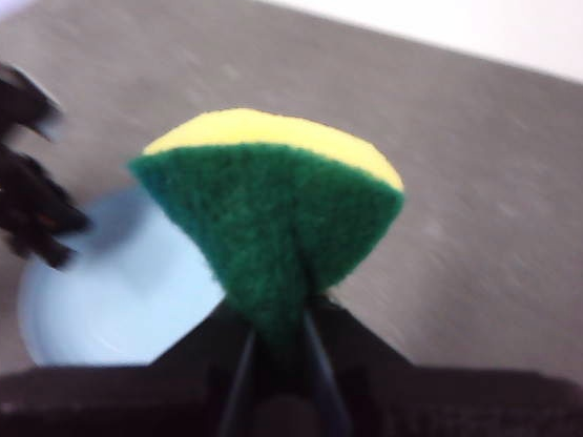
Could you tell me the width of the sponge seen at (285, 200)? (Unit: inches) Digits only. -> 1.9
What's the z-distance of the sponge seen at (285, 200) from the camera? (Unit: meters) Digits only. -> 0.095
